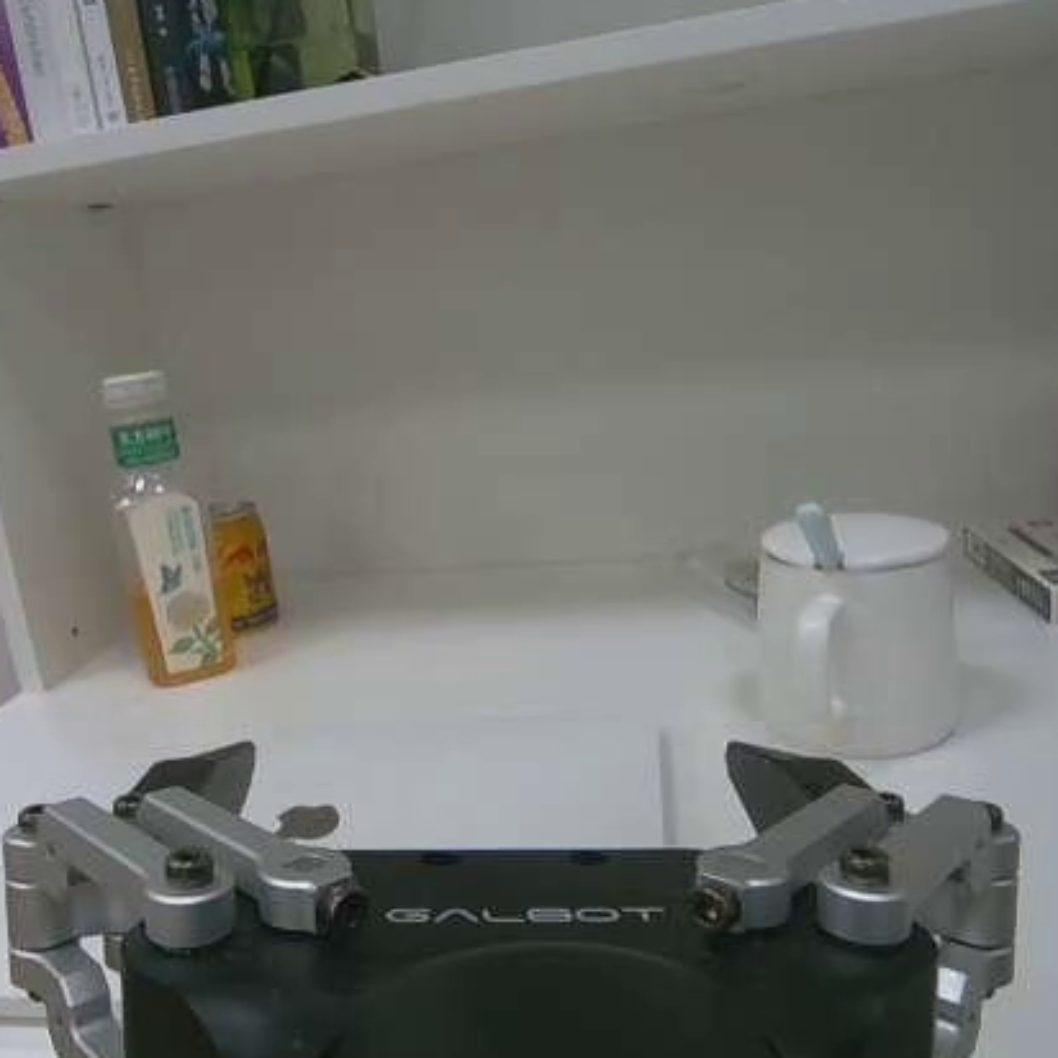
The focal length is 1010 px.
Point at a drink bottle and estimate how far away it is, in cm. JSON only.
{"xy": [170, 561], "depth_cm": 64.6}
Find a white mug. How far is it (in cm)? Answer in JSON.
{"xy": [856, 630], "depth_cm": 44.8}
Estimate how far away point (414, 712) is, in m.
0.581
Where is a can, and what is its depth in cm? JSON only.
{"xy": [245, 566], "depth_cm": 73.7}
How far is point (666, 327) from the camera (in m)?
0.759
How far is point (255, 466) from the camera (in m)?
0.866
